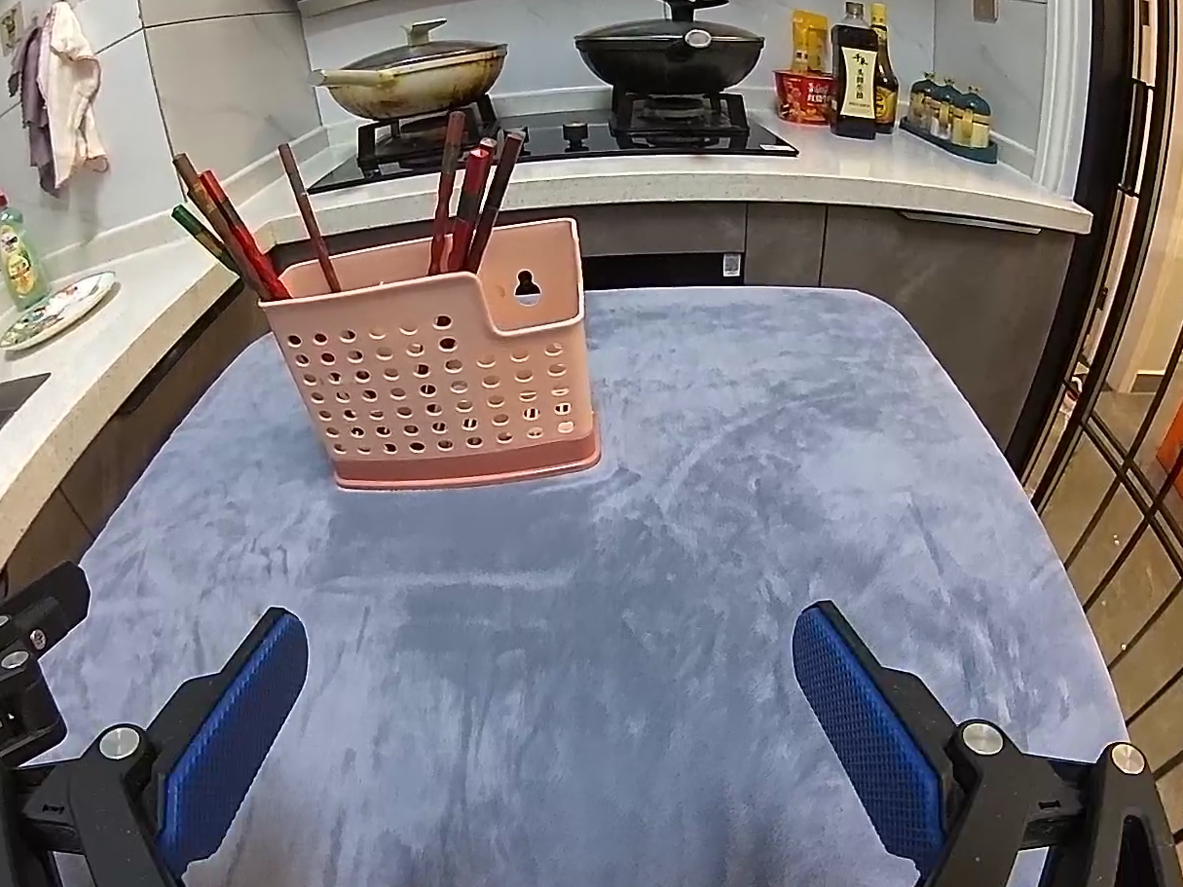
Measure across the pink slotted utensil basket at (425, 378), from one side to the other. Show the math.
Actual size ≈ 15.8 cm
Opposite edges: (415, 241), (447, 486)
Apparent size = √((447 − 415)² + (486 − 241)²) = 247 px
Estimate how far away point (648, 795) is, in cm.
22.4
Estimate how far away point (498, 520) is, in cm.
36.4
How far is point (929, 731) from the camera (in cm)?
7.1
